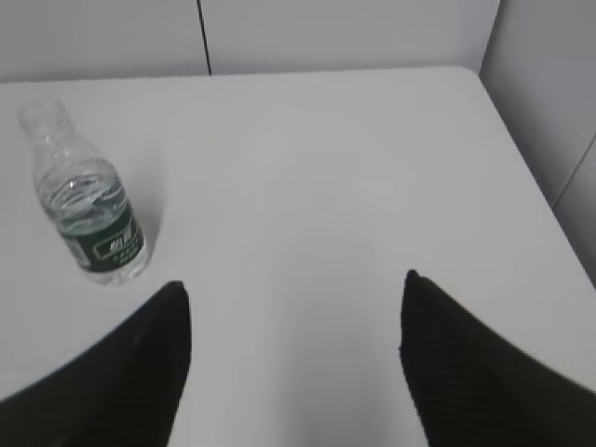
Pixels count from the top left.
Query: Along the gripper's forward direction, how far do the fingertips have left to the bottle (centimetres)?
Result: 22.2cm
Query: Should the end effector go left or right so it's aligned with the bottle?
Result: Left
